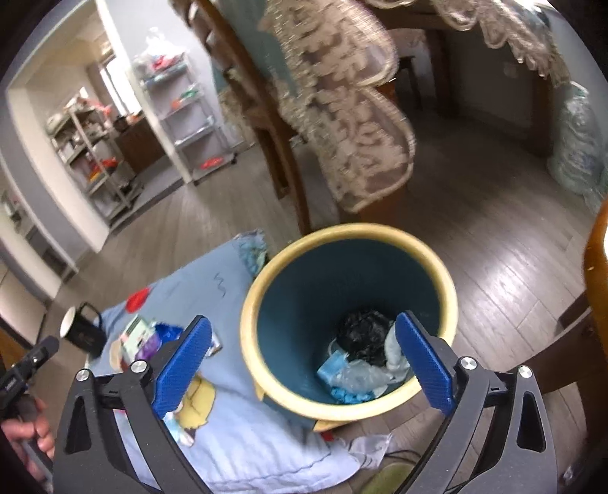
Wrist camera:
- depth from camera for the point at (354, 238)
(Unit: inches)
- around 13.3 inches
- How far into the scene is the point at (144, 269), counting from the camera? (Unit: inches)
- around 38.8 inches
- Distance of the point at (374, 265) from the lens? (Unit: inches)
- around 14.1 inches
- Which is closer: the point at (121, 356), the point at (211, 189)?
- the point at (121, 356)
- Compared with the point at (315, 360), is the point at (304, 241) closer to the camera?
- yep
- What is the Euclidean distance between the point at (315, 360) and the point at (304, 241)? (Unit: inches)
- around 10.3 inches
